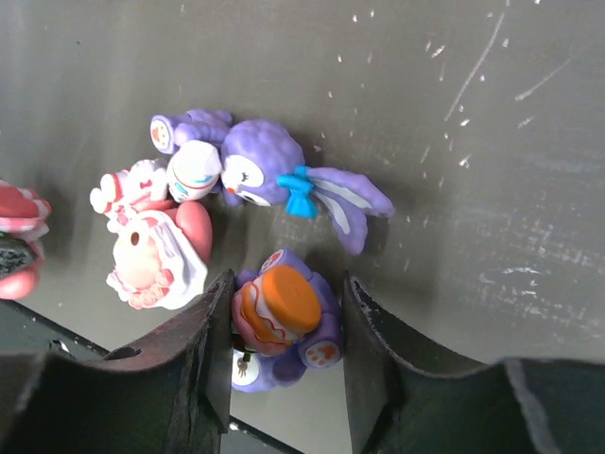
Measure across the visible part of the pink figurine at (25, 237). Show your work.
Actual size ≈ 5.5 cm
Edge pixels: (25, 189), (25, 296)
Size in the image = 296 - 189 = 107 px
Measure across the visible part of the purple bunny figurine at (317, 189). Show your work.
Actual size ≈ 6.0 cm
Edge pixels: (221, 150), (382, 216)
Size in the image = sqrt((382 - 221)^2 + (216 - 150)^2) = 174 px
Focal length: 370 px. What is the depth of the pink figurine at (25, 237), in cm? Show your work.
Distance = focal length * actual size / size in the image = 370 * 5.5 / 107 = 19.0 cm
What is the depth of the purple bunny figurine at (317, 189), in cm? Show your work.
Distance = focal length * actual size / size in the image = 370 * 6.0 / 174 = 12.8 cm
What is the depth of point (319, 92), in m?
0.151
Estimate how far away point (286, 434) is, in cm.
16.9
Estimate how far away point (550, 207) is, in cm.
12.5
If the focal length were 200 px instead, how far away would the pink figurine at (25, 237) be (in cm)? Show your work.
Distance = focal length * actual size / size in the image = 200 * 5.5 / 107 = 10.3 cm
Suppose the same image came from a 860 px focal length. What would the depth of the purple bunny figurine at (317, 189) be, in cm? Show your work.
Distance = focal length * actual size / size in the image = 860 * 6.0 / 174 = 29.7 cm
